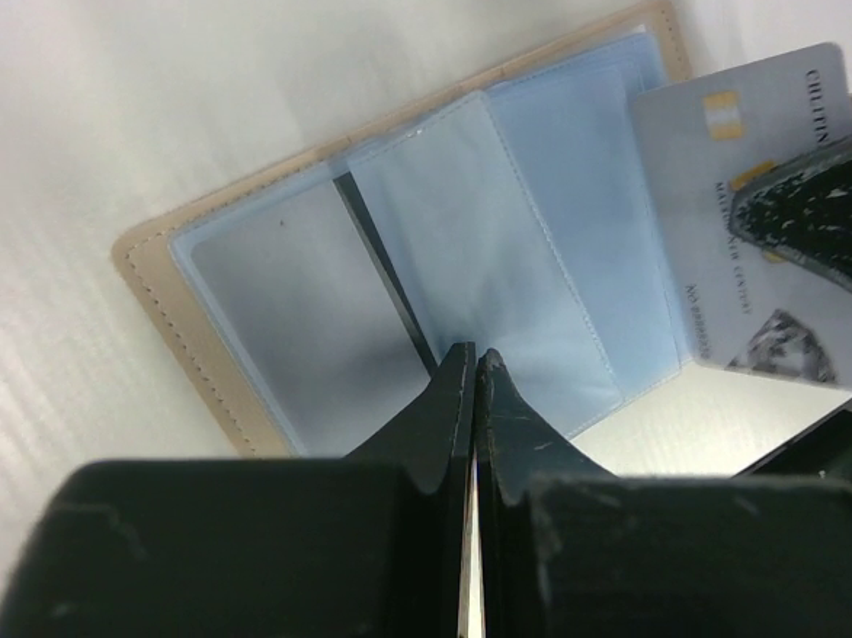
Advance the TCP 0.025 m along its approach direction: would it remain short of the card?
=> yes
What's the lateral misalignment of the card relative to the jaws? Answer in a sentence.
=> Seen from the wrist camera, the card is offset from the fingertips by 0.059 m right.
